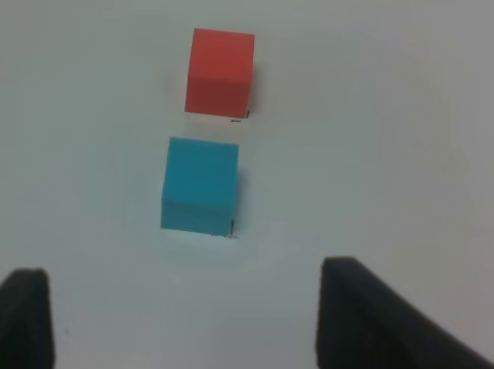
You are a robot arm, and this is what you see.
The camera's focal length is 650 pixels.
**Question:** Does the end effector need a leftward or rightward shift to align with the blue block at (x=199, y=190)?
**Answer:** Easy: right.

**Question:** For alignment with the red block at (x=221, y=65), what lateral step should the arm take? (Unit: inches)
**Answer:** It comes to 1.8 in right.

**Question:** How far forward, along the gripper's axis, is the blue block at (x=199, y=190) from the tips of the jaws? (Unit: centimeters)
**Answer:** About 22.5 cm.

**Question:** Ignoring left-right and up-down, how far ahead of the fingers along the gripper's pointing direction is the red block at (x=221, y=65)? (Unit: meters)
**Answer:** 0.296 m along the approach axis.

